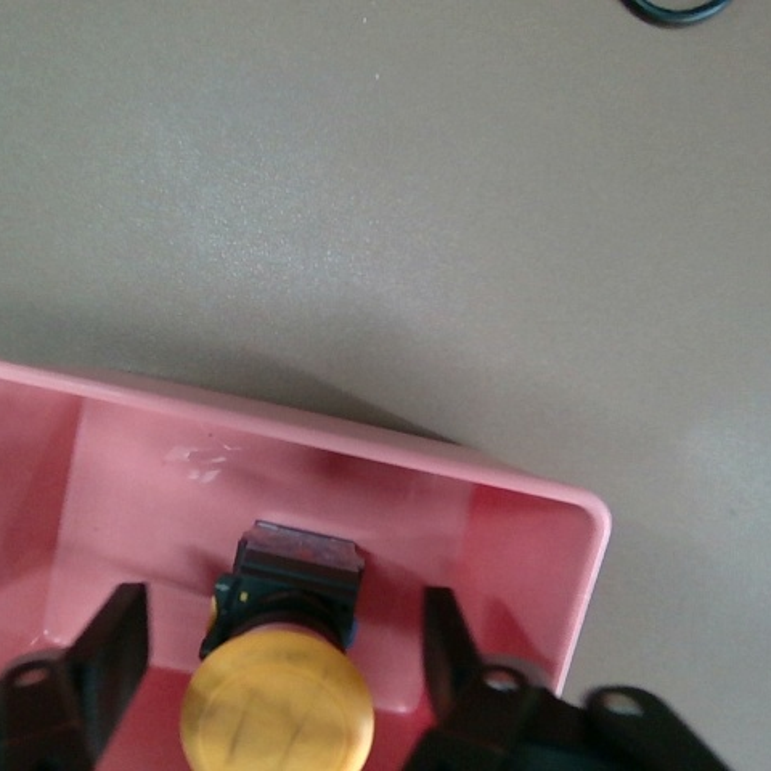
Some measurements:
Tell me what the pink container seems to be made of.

It seems to be made of plastic.

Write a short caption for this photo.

Yellow push button in a pink bin

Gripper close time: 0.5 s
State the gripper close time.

The gripper close time is 0.5 s.

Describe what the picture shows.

A gripper's black fingers reach over a pink bin holding a round yellow button with a black base, on a plain grey surface.

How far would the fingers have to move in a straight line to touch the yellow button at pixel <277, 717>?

4.4cm

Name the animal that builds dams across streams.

Beavers build dams across streams.

